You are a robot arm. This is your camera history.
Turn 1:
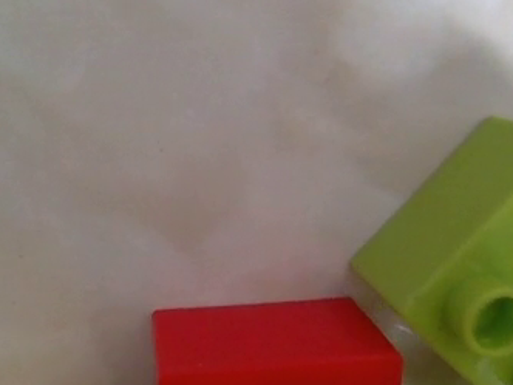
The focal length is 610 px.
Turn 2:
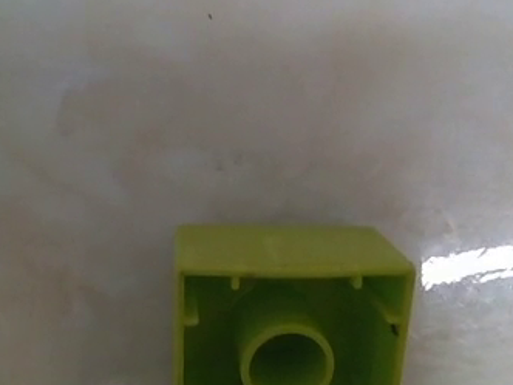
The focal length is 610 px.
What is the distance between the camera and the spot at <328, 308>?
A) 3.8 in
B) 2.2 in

A

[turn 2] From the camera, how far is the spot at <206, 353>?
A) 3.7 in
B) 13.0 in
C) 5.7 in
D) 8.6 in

A

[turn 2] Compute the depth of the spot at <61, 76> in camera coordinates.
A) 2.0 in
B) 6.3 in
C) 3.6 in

C

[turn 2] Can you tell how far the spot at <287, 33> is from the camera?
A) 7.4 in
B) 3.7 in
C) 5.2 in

B

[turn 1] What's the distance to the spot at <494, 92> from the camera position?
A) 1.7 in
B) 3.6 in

B

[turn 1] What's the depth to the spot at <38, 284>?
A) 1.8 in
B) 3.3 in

B

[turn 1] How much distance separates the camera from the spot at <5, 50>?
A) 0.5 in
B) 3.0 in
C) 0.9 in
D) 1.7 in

B

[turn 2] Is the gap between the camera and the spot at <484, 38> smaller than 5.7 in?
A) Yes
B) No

A

